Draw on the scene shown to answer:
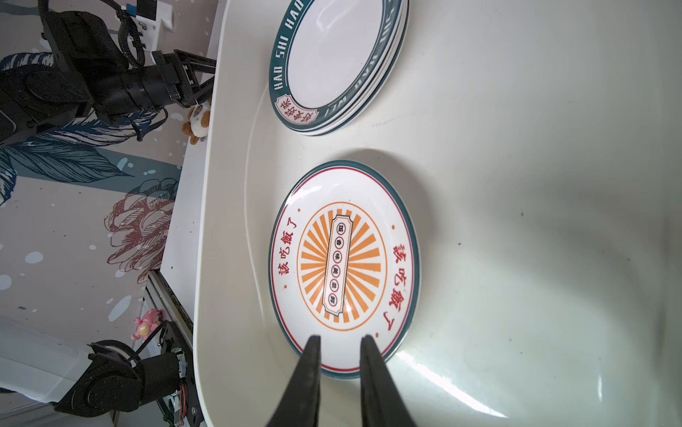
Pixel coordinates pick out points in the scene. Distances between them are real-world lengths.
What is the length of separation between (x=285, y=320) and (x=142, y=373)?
30.4 centimetres

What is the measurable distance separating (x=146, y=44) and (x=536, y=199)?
1.699 ft

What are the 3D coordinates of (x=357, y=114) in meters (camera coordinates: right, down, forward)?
(0.016, -0.084, 0.225)

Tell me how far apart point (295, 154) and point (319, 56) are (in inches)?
4.27

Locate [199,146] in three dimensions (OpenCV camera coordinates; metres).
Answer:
(-0.310, -0.131, 0.527)

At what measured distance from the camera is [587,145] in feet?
0.433

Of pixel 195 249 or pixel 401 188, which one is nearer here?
pixel 401 188

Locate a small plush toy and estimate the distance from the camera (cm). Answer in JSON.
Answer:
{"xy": [197, 124], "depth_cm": 45.5}

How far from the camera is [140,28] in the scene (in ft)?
1.161

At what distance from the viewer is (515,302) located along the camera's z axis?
0.479 ft

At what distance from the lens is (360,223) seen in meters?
0.218

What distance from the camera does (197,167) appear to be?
520 millimetres

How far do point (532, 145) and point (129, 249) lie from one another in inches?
31.44

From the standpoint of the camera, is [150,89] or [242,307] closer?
[242,307]

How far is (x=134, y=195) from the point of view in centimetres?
58.1

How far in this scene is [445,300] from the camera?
173 millimetres

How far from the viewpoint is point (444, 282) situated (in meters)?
0.175

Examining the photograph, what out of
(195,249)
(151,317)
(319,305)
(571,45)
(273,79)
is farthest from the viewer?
(151,317)

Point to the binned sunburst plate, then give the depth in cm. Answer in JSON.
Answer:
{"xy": [343, 266], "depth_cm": 22.5}
